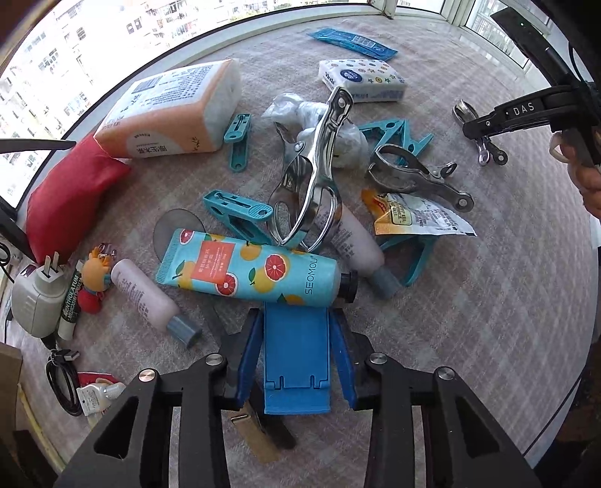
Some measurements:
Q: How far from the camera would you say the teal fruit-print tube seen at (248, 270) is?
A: 11.0 cm
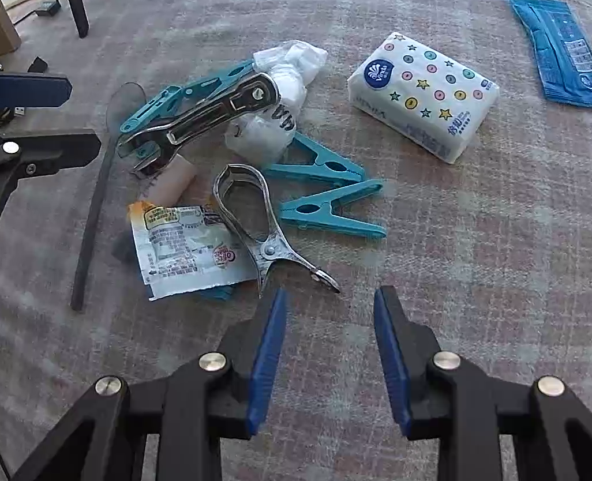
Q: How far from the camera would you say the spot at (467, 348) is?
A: 15.9 cm
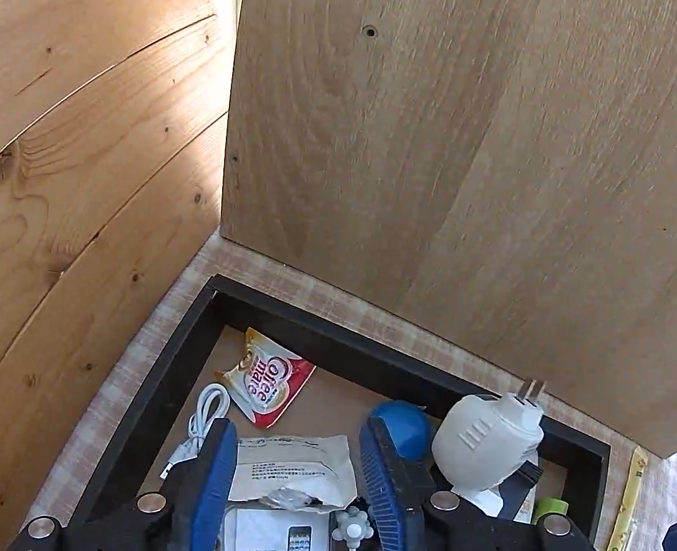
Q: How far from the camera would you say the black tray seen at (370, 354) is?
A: 25.2 cm
